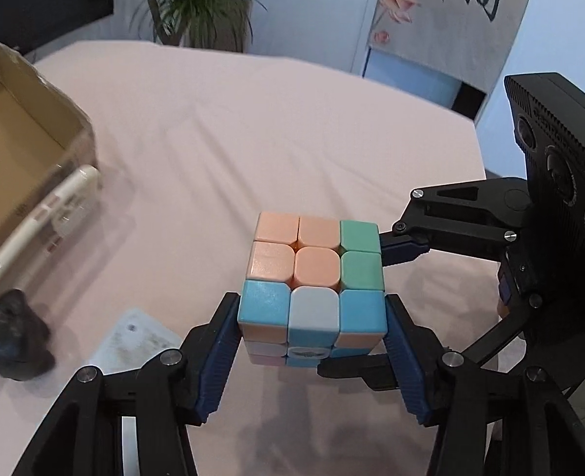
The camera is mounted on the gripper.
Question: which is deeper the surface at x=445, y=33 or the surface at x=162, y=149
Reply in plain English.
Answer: The surface at x=445, y=33 is more distant.

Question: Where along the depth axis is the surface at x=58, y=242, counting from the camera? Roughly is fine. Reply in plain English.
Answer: It's roughly 0.23 metres from the lens.

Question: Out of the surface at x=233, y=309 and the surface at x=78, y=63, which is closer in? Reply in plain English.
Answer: Should be the surface at x=233, y=309.

